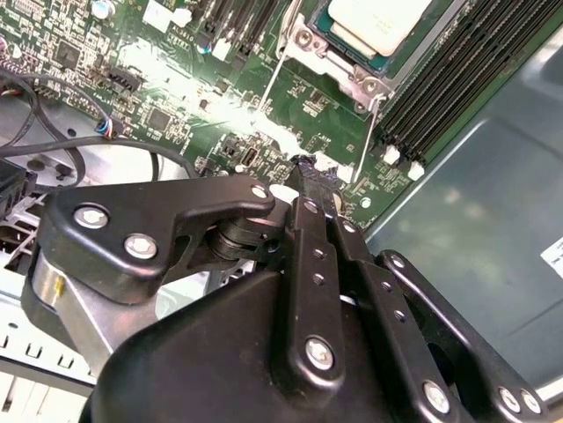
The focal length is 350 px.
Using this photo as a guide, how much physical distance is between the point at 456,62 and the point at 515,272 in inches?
4.73

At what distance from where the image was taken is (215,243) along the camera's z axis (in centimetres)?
11.0

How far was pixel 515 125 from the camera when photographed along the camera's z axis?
0.184 m

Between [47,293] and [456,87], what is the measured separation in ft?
0.718

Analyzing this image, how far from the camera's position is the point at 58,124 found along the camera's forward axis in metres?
0.228

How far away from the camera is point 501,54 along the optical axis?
193mm

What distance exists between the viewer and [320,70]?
18.9 cm

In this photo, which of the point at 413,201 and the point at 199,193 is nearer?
the point at 199,193

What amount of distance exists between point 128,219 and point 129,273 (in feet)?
0.049

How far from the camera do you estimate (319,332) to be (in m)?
0.066

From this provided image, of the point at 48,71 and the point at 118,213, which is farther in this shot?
the point at 48,71

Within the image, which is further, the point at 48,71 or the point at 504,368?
the point at 48,71

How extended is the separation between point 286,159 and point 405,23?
101 millimetres

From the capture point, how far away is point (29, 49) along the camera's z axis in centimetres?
19.3

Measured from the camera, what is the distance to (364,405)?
2.54 inches

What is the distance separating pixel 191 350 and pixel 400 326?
0.048 meters

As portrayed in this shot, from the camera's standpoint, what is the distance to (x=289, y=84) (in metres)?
0.204

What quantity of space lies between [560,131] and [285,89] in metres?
0.139

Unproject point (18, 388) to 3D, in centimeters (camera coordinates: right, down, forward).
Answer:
(-31.5, 21.4, 41.5)

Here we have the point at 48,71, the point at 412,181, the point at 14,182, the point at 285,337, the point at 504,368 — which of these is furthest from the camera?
the point at 412,181

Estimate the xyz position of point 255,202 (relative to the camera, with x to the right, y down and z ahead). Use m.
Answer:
(-0.008, -0.002, 0.111)

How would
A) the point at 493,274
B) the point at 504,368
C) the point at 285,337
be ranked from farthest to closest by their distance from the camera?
the point at 493,274 → the point at 504,368 → the point at 285,337

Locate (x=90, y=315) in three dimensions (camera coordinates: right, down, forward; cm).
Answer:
(-3.6, 2.0, 6.5)
